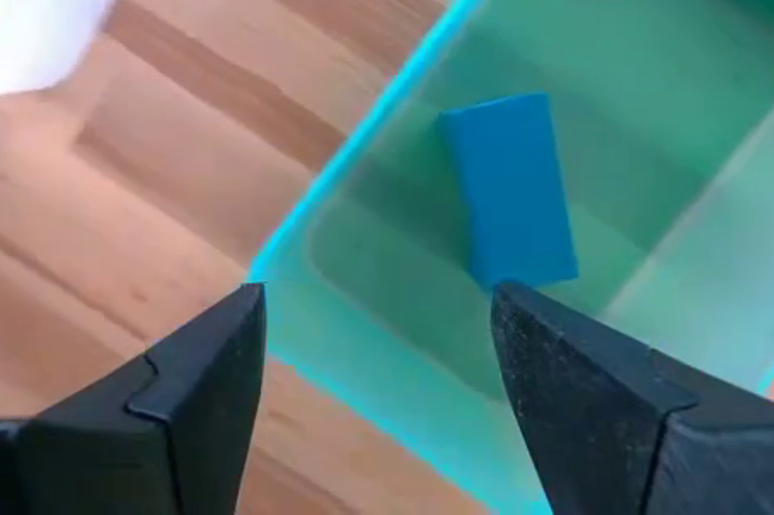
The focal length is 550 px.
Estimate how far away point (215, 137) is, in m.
0.206
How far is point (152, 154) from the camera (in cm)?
20.7
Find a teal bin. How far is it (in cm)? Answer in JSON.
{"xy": [710, 96], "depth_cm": 20.3}
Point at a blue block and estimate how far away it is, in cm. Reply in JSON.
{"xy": [498, 132], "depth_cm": 17.2}
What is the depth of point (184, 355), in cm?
7.4
